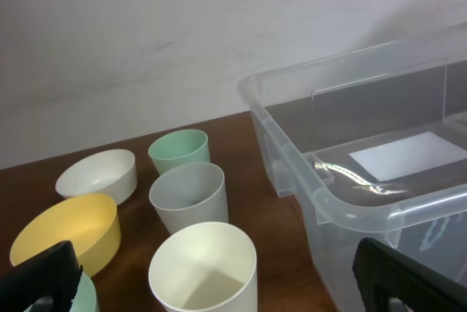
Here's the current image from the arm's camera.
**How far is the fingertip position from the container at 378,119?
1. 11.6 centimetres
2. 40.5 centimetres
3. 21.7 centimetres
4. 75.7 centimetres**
2

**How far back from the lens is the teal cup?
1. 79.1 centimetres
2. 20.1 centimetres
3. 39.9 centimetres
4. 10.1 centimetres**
3

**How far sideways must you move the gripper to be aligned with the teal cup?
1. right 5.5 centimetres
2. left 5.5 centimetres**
2

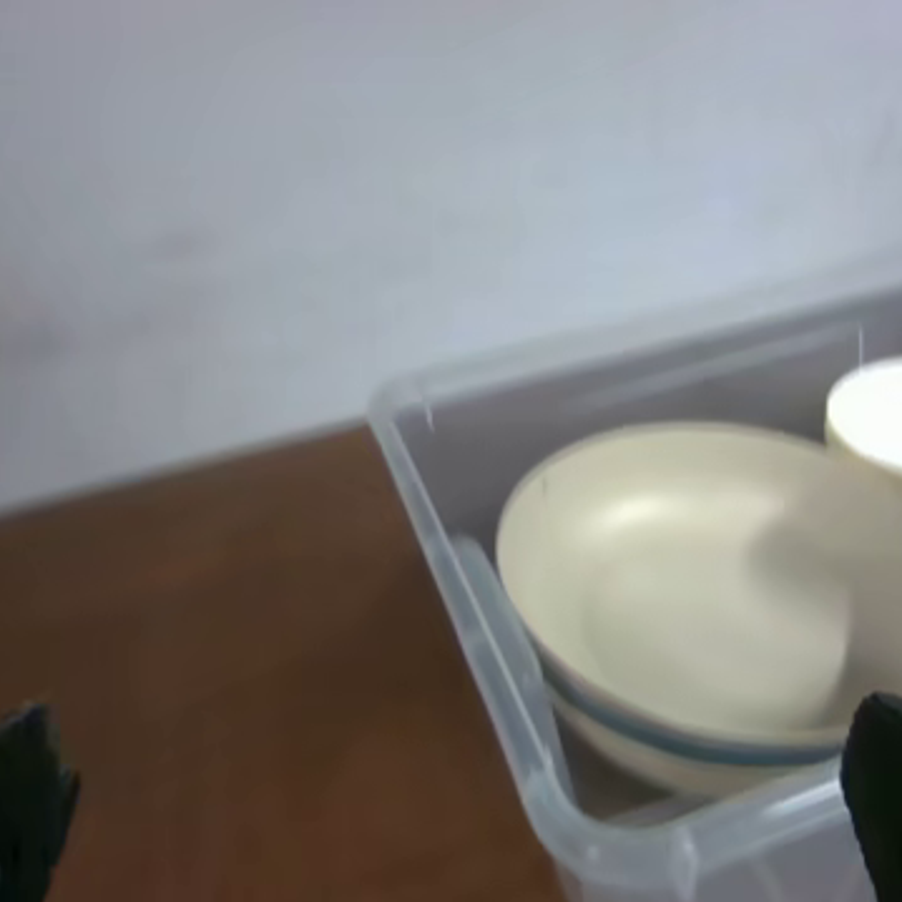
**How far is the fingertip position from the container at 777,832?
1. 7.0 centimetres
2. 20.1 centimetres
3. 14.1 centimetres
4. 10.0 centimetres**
3

